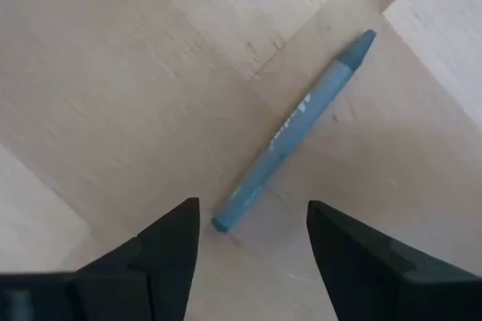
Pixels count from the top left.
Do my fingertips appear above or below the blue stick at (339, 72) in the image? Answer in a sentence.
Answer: In the image, the fingertips are below the blue stick at (339, 72).
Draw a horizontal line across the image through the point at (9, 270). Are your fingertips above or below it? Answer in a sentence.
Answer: The fingertips appear above the point at (9, 270) in the image.
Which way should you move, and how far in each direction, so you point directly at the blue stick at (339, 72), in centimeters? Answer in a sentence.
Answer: To center the blue stick on the tool axis, the gripper moves 2.6 centimetres right and 4.9 centimetres up.
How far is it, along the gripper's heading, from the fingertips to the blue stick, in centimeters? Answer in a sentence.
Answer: Projected onto the approach axis, the distance from the fingertips to the blue stick comes to 0.5 centimetres.
